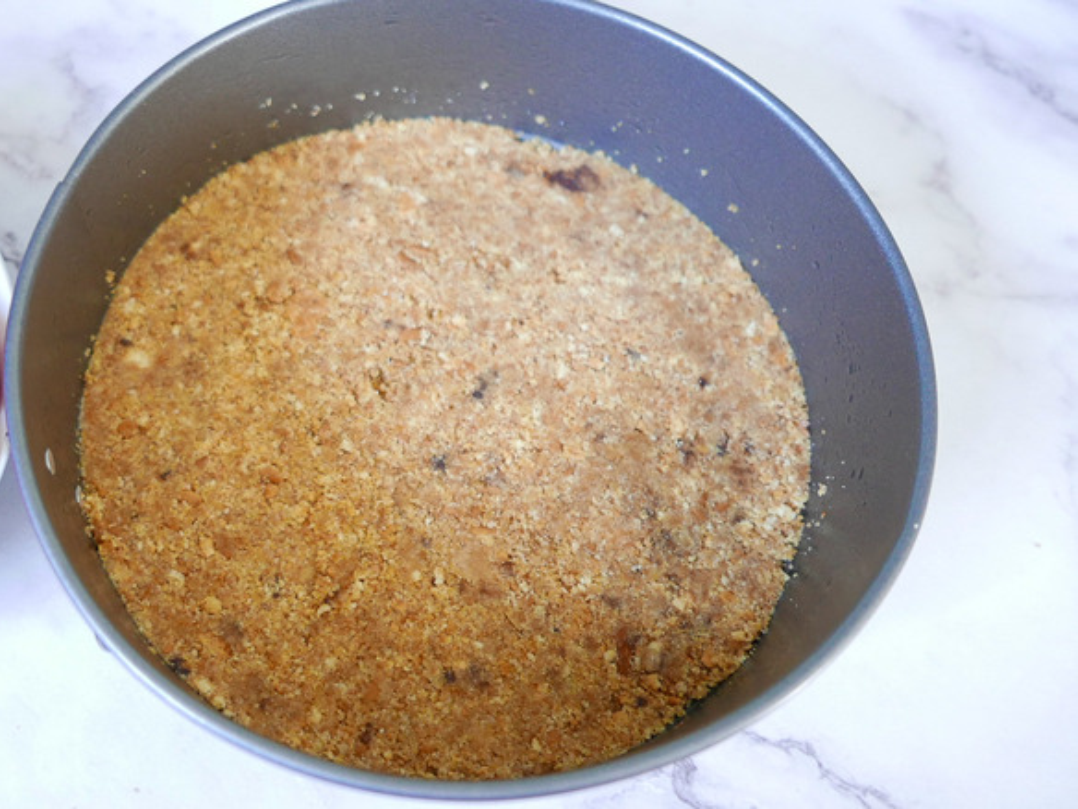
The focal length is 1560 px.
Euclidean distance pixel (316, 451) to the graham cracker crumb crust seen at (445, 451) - 3.8 centimeters
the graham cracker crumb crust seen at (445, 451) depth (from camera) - 45.5 centimeters
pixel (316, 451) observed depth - 45.2 centimeters
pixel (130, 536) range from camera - 44.0 centimeters
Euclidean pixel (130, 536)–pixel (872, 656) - 21.5 centimeters
